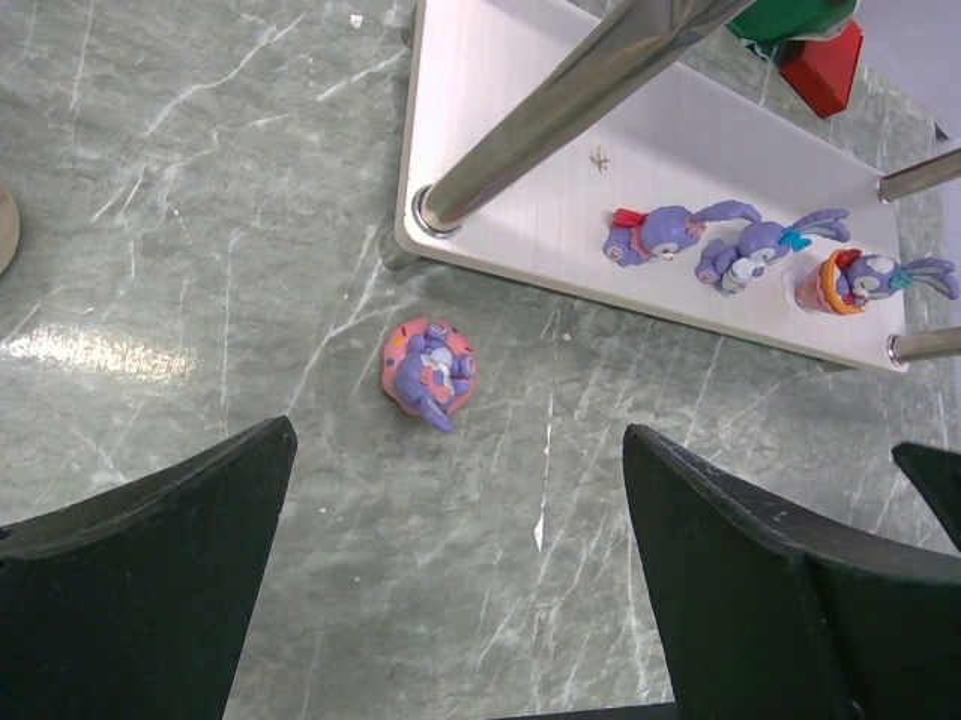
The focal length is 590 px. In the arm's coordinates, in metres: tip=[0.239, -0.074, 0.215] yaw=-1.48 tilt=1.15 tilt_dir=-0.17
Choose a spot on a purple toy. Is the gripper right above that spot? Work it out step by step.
Purple toy: at (766, 243)
Where the gripper would land: (283, 458)
Gap right in the image ≈ 0.268 m
Gap up in the image ≈ 0.140 m
Image right, in the arm's axes = (cos(yaw), sin(yaw)) = (cos(-1.48), sin(-1.48)) = (0.091, -0.996)
Image up, in the arm's axes = (-sin(yaw), cos(yaw)) = (0.996, 0.091)
Move = gap right × image right + gap up × image up = 0.268 × (0.091, -0.996) + 0.140 × (0.996, 0.091) = (0.164, -0.254) m
Target = tip + move = (0.239, -0.074) + (0.164, -0.254) = (0.403, -0.328) m
Length of the move = √(0.164² + (-0.254)²) = 0.302 m
Lined up (within 0.02 m)? 0.302 ≥ 0.02, so no
